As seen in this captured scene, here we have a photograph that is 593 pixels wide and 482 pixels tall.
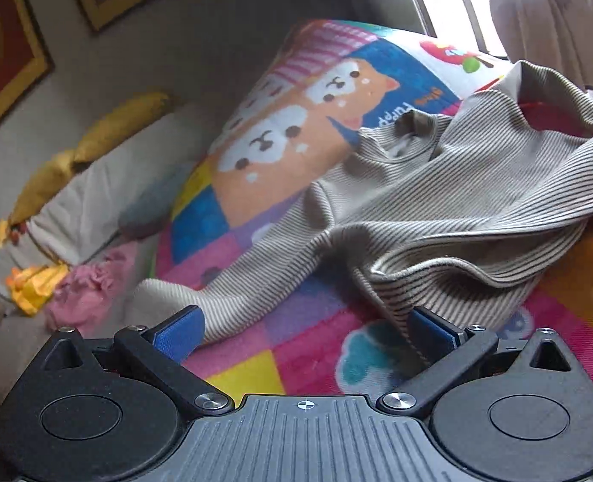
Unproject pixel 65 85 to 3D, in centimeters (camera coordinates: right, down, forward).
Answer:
(-98.9, -64.5, 97.1)

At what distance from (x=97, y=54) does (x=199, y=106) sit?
578mm

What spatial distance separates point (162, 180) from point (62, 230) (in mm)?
525

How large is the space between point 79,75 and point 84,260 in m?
0.770

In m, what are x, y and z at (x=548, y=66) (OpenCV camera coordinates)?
(0.821, -0.569, 0.681)

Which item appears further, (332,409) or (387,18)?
(387,18)

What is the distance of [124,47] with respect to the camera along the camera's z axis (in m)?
0.981

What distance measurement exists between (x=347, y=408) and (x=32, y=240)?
1489mm

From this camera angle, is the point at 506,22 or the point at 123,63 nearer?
the point at 506,22

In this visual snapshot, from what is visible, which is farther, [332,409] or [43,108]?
[43,108]

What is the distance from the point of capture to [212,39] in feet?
3.455

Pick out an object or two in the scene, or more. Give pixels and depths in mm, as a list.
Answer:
- white pillow (89, 201): 1018 mm
- colourful cartoon blanket (286, 128): 485 mm

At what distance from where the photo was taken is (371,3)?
24.44 inches

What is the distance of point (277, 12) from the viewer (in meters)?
1.055

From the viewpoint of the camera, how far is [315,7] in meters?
0.927

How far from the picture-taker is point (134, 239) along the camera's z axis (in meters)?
0.837

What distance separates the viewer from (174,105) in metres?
1.000

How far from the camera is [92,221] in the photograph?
3.417ft
